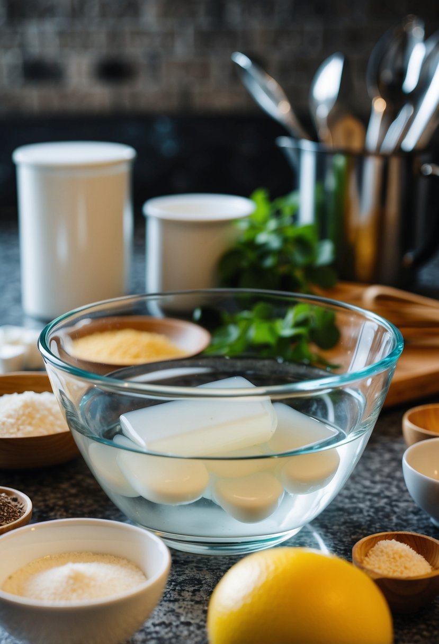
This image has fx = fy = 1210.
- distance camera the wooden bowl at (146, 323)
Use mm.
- 1030 mm
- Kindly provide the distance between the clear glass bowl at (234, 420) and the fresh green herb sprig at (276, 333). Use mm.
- 216 mm
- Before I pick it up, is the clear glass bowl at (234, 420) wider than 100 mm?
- Yes
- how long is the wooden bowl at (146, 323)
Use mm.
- 130 mm
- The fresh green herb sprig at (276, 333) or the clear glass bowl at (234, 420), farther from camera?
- The fresh green herb sprig
